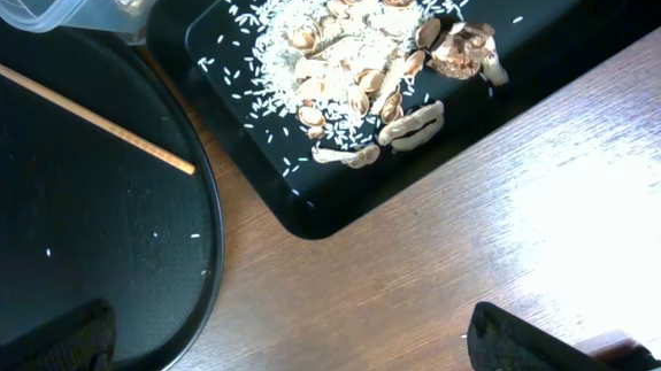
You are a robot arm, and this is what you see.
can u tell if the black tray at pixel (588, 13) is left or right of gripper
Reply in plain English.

In the photo, the black tray at pixel (588, 13) is found to the right of the gripper.

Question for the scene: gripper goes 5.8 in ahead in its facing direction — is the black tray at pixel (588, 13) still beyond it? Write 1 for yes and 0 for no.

1

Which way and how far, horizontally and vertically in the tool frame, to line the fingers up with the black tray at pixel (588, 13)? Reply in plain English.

To center the black tray at pixel (588, 13) on the tool axis, the gripper moves 7.4 in to the right and 2.8 in up.

